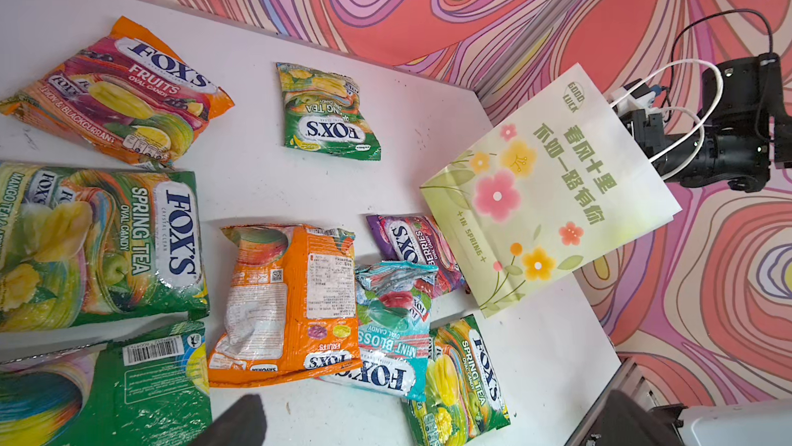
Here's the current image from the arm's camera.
Sideways, where's the green snack packet @ (328, 128) compared to the fingertips?

13.2 cm left.

The gripper must shift which way to line up with the orange packet @ (290, 308), left or right?

Left.

How far ahead of the fingertips is the orange packet @ (290, 308), measured along the gripper's pointing direction?

18.7 cm.

Determine whether the paper bag @ (556, 191) is within 62 cm of the end-effector fingertips.

Yep.

Would a 90 cm advance of the TCP along its approach vector fall short of the green snack packet @ (328, 128)?

Nope.

